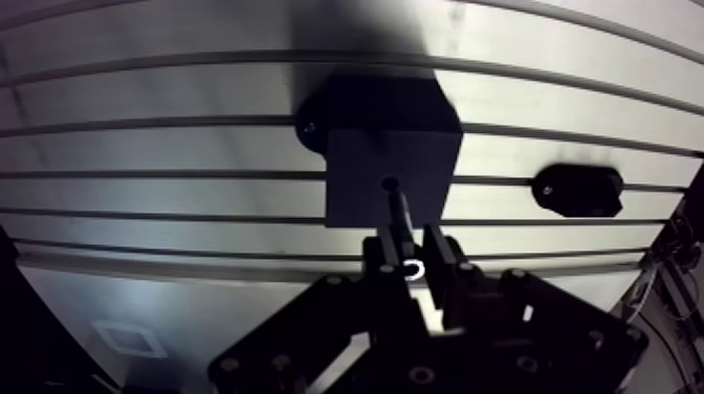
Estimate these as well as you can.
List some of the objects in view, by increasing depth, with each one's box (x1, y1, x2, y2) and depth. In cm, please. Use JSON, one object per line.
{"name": "black plastic part", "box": [295, 74, 463, 228], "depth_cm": 21.0}
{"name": "black plastic part", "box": [531, 165, 623, 218], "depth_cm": 30.5}

